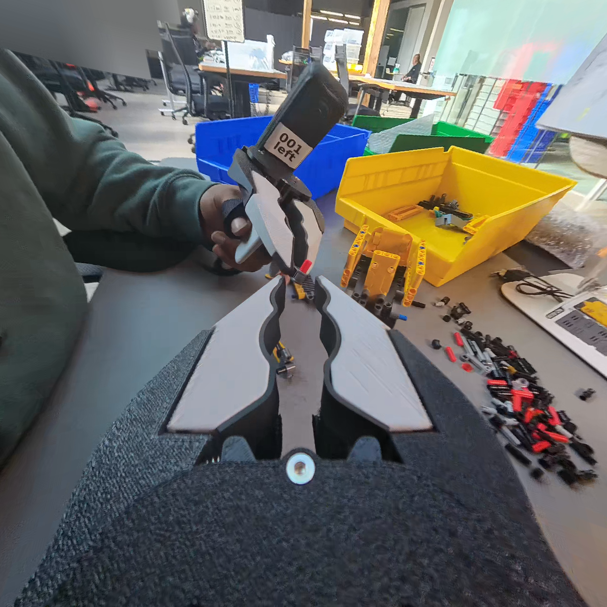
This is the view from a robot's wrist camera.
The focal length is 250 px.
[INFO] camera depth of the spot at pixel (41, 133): 25 cm
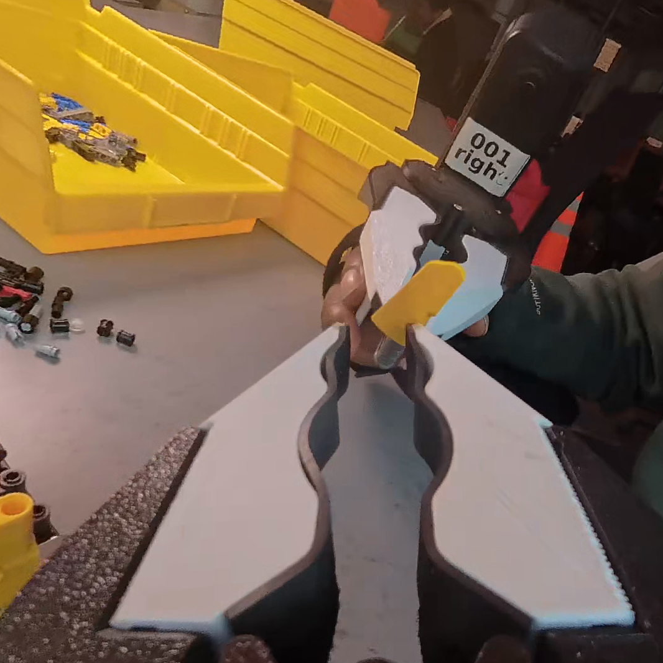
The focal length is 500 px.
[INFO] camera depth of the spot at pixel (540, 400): 38 cm
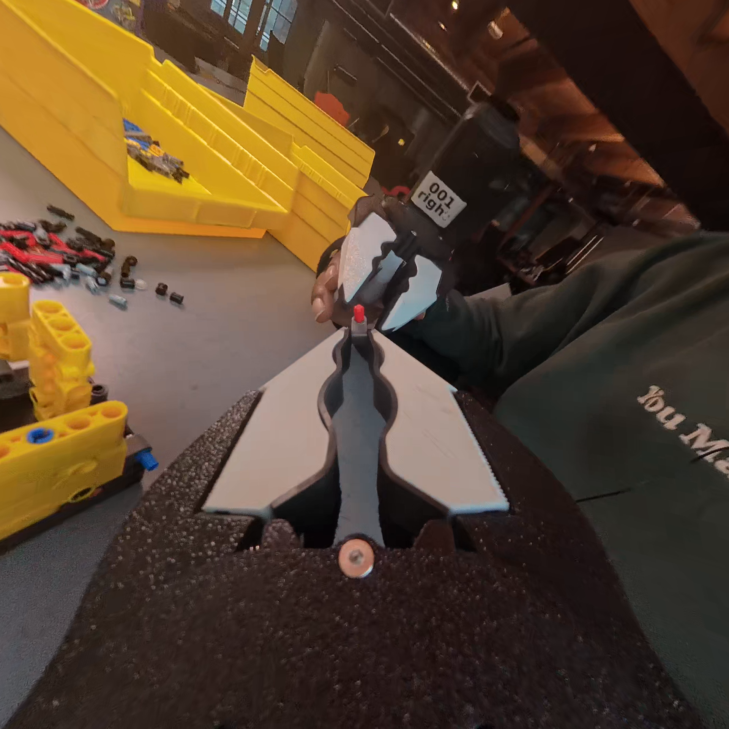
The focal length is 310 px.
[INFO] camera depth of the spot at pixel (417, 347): 39 cm
